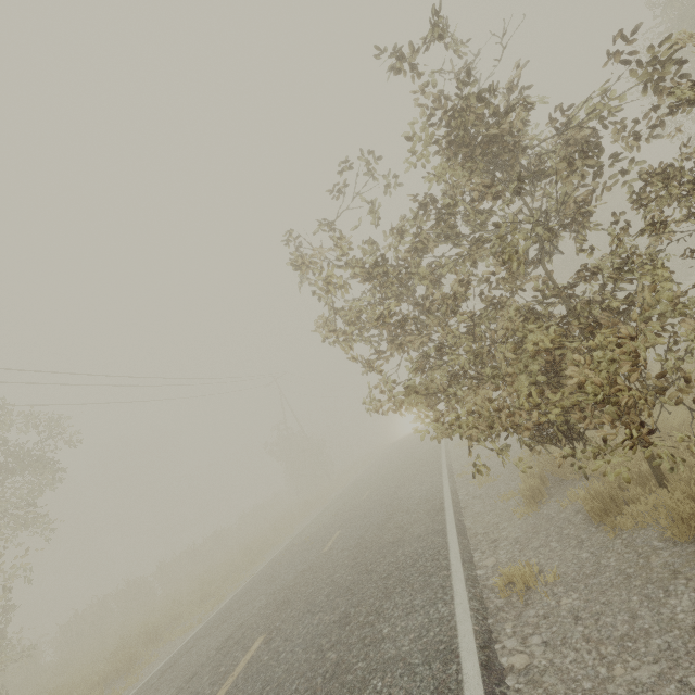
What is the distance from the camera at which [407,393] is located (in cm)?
467

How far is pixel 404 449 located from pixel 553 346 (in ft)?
76.9

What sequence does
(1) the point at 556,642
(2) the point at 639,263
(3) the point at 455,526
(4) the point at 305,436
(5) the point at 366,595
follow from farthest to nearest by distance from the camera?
(4) the point at 305,436, (3) the point at 455,526, (5) the point at 366,595, (2) the point at 639,263, (1) the point at 556,642

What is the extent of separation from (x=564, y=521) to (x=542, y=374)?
2.48 m

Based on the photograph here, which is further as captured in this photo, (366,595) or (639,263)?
(366,595)

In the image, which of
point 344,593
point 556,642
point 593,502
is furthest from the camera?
point 344,593

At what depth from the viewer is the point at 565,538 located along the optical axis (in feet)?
15.5

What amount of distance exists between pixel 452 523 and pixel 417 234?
5.63 meters

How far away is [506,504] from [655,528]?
333 cm

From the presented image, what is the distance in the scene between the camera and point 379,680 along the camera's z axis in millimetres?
3572

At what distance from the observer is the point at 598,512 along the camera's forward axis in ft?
14.9

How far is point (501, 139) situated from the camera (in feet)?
13.2

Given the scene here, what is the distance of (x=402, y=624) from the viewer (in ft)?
14.2

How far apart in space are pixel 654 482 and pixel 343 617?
4628 mm

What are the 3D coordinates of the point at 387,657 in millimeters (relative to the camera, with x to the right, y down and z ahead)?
(440, 3445, 3861)

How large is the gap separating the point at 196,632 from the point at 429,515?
6.65 m

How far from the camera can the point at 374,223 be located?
16.5ft

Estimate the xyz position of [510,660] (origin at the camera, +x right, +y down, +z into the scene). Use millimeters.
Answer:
(1510, 2895, 3211)

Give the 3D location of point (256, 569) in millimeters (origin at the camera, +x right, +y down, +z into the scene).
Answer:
(-3441, 8428, 13188)

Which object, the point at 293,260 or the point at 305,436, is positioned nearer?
the point at 293,260

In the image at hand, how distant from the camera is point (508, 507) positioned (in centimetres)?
665

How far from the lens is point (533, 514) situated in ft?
19.2

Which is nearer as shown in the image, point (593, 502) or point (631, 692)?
point (631, 692)
